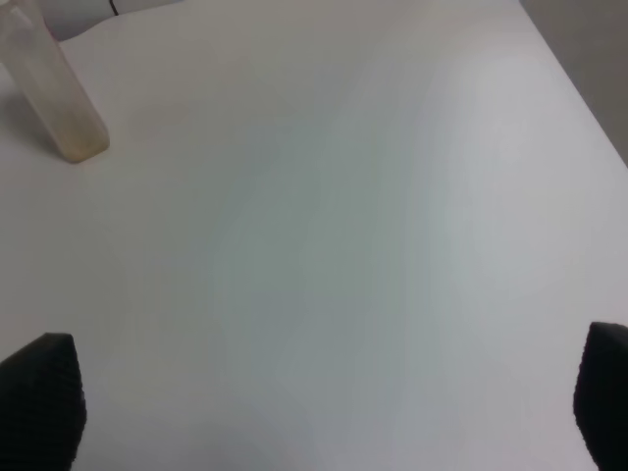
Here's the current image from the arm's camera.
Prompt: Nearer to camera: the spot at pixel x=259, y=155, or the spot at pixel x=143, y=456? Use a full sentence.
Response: When the spot at pixel x=259, y=155 and the spot at pixel x=143, y=456 are compared by distance to the camera, the closer is the spot at pixel x=143, y=456.

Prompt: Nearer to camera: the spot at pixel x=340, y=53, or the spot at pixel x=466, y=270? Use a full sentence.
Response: When the spot at pixel x=340, y=53 and the spot at pixel x=466, y=270 are compared by distance to the camera, the closer is the spot at pixel x=466, y=270.

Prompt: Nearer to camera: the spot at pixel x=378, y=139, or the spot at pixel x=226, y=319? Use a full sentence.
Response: When the spot at pixel x=378, y=139 and the spot at pixel x=226, y=319 are compared by distance to the camera, the closer is the spot at pixel x=226, y=319.

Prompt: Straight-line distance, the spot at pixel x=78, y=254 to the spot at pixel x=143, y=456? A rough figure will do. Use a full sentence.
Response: The spot at pixel x=78, y=254 and the spot at pixel x=143, y=456 sit about 176 mm from each other.

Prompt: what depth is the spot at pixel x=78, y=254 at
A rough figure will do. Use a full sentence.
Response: The spot at pixel x=78, y=254 lies at roughly 463 mm from the camera.

